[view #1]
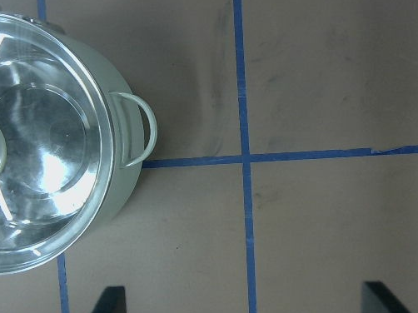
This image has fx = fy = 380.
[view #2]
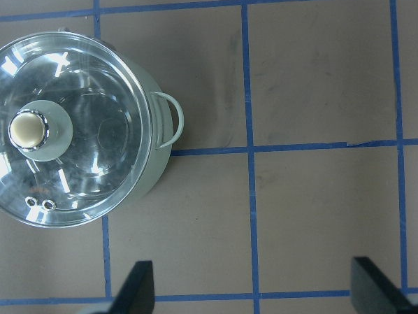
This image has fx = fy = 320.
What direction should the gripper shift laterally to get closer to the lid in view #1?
left
